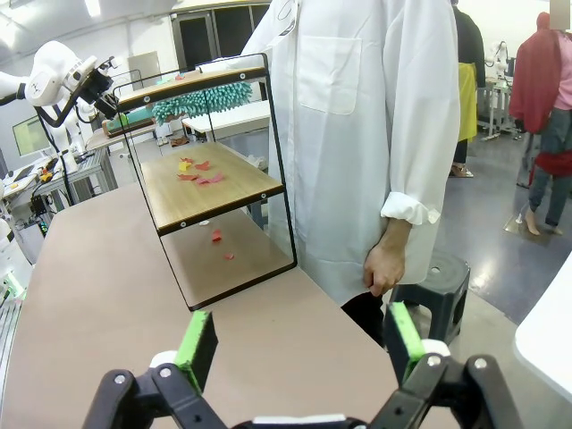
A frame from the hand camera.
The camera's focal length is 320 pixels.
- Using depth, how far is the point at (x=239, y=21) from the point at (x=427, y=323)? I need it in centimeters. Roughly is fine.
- 639 centimeters.
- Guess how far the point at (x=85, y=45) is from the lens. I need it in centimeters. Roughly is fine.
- 435 centimeters.
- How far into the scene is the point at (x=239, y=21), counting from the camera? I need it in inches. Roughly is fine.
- 219 inches.
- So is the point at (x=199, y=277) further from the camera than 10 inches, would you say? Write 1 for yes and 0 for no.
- 1
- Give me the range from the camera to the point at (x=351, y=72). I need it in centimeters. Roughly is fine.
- 49 centimeters.
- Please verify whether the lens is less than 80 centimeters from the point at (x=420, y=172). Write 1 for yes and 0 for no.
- 1
